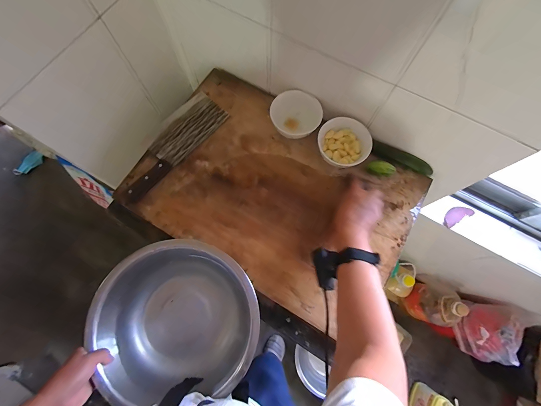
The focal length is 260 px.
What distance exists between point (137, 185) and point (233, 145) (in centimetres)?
22.1

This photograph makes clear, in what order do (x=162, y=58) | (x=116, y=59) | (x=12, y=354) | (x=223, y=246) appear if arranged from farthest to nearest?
(x=12, y=354)
(x=162, y=58)
(x=116, y=59)
(x=223, y=246)

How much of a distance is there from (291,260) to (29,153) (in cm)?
154.9

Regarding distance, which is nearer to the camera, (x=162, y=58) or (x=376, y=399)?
(x=376, y=399)

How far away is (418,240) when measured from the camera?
3.585 feet

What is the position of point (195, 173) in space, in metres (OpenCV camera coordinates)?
(-0.166, -0.065, 0.570)

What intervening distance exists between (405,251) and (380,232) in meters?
0.732

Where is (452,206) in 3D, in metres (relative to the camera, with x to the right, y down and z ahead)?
(0.532, 0.009, 0.751)

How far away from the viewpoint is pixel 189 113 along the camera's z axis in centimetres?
59.7

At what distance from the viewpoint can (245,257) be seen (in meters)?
0.519

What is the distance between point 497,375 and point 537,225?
94.0 centimetres

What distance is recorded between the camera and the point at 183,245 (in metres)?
0.486

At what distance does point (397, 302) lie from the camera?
1166 mm

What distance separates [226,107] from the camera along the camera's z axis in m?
0.605

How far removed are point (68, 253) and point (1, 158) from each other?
2.491 ft

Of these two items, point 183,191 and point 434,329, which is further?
point 434,329

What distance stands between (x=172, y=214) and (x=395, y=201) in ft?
1.559

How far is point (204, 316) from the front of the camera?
20.18 inches

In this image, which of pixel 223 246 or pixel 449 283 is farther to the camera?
pixel 449 283

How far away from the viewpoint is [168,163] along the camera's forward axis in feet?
1.834

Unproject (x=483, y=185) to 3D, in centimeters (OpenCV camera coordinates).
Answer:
(61.2, -5.1, 73.8)

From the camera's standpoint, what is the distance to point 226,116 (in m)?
0.597

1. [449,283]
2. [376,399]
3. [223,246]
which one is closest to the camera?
[376,399]
